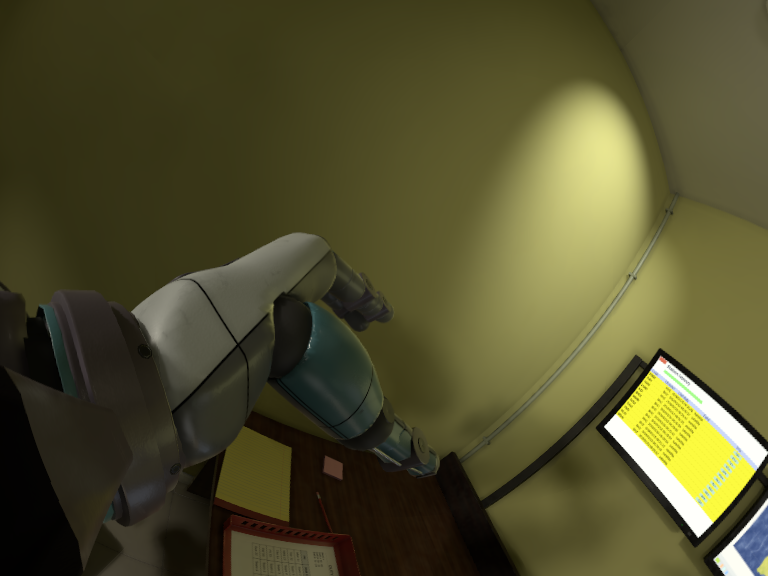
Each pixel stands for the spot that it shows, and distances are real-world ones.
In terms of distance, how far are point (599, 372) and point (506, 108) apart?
107.7 cm

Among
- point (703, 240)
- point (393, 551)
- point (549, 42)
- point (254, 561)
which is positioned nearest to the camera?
point (254, 561)

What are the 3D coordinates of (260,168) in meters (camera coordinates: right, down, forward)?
(-0.280, -0.271, 0.584)

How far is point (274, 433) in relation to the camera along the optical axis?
83.7 centimetres

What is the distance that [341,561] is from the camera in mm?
547

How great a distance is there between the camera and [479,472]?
1126 millimetres

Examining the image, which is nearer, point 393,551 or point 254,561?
point 254,561

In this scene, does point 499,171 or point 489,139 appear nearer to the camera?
point 489,139

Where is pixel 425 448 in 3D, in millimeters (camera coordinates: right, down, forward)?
(23, 90, 146)

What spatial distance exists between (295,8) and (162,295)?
756 millimetres

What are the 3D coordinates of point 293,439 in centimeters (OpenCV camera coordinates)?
(-31.0, 51.9, 87.4)

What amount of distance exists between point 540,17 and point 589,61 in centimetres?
25.2

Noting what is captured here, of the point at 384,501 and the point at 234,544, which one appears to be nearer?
the point at 234,544

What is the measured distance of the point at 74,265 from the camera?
50.7cm

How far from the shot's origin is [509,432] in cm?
114.6

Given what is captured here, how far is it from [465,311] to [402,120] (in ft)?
1.93

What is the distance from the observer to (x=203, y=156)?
53.3 centimetres

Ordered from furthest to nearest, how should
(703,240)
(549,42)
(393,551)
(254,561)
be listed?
1. (703,240)
2. (393,551)
3. (549,42)
4. (254,561)

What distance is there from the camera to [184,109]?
470 millimetres

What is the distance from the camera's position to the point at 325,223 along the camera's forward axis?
67.7 centimetres

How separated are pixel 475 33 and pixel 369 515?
58.72 inches

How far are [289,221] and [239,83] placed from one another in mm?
359

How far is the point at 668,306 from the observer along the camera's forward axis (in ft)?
2.68
